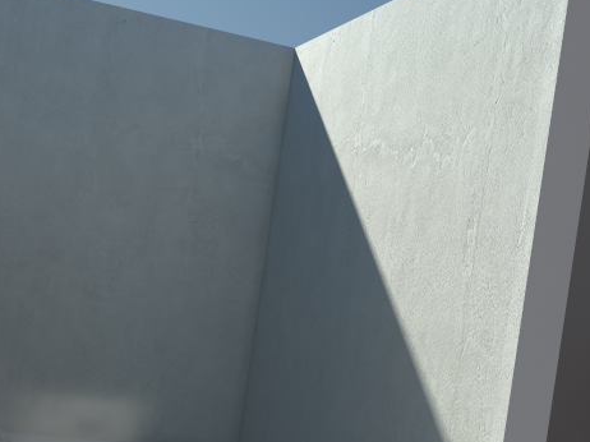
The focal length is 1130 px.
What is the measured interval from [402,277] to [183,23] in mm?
428

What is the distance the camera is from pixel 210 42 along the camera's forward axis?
141 centimetres

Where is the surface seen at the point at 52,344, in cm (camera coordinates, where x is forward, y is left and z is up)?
(132, 29, -15)

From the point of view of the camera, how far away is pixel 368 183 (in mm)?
1476

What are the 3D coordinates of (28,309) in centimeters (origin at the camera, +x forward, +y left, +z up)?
(131, 31, -10)

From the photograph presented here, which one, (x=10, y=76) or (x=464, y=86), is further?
(x=464, y=86)

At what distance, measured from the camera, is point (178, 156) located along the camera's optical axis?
1.39 m

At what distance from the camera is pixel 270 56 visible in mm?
1433

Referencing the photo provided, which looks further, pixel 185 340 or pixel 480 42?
pixel 480 42

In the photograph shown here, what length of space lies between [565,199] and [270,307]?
0.41 metres

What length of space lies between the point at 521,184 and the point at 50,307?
0.66 meters

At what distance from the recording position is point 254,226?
1.42 meters

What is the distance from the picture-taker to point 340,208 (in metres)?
1.46

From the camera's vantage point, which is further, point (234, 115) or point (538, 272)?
point (538, 272)

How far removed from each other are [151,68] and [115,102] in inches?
2.4

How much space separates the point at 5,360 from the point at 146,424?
7.3 inches

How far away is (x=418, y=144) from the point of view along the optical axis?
150 cm

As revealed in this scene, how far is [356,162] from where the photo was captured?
1472mm

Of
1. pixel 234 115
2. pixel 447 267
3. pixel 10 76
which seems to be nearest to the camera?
pixel 10 76

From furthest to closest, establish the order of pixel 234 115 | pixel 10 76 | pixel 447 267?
1. pixel 447 267
2. pixel 234 115
3. pixel 10 76

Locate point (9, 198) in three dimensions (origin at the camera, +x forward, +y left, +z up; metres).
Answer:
(1.31, 0.33, 0.03)

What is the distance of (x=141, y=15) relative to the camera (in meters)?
1.38

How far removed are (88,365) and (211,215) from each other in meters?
0.24
